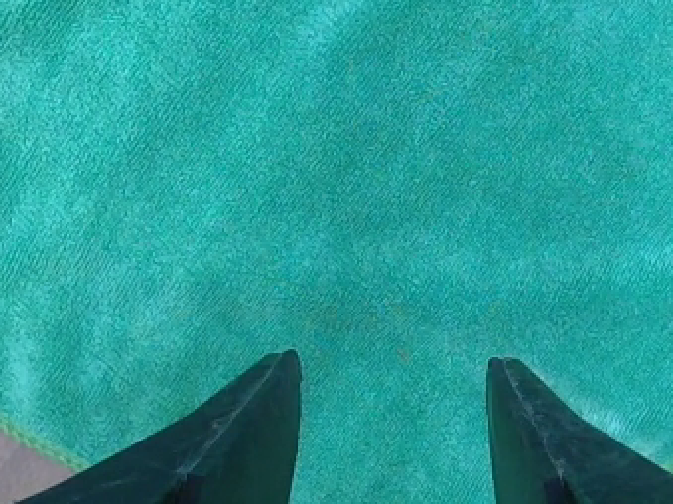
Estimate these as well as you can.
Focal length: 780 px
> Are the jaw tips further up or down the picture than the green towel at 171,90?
Down
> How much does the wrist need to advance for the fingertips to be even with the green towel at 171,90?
~8.4 cm
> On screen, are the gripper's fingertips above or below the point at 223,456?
Above
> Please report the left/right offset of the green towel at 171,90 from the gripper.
Left: 5.9 cm
